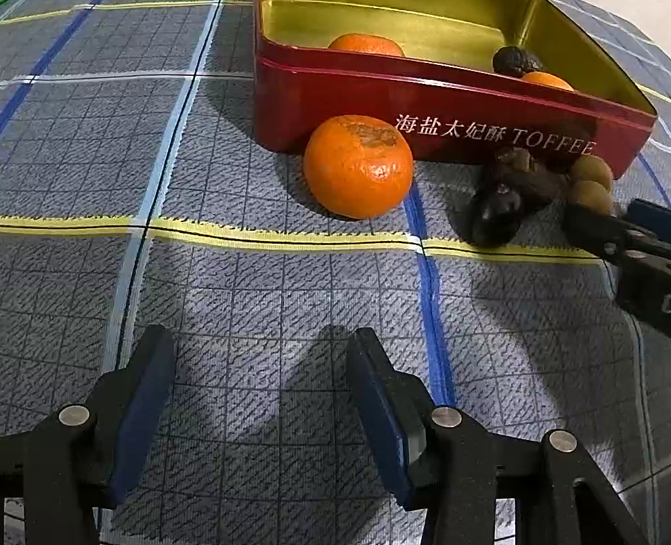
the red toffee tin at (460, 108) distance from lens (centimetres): 16.4
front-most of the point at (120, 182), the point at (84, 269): point at (84, 269)
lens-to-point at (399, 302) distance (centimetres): 14.5
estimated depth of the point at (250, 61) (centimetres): 21.3
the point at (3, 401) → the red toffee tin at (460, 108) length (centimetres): 20.7
